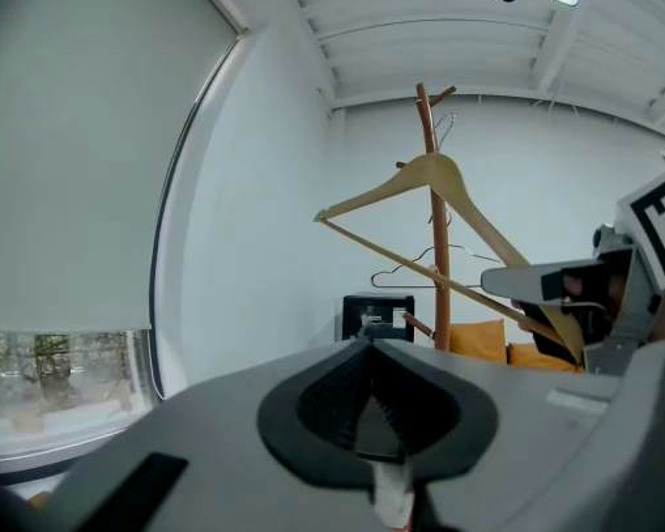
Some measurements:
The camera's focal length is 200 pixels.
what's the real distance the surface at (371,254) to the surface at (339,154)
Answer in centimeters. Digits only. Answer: 92.5
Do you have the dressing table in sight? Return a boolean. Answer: false
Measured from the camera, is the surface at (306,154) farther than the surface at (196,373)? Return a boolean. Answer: true
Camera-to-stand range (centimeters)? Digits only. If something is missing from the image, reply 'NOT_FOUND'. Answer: 38.7
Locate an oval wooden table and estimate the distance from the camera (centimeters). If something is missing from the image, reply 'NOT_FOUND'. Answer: NOT_FOUND
